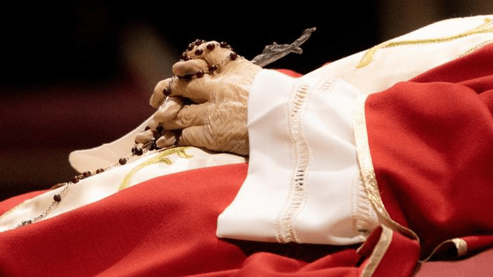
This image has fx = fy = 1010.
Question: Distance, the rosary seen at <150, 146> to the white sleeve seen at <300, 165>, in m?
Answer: Roughly 0.31 m in a straight line.

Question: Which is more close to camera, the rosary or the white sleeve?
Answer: The closer one is the white sleeve.

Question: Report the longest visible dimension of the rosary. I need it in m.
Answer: I'd say 0.51 m.

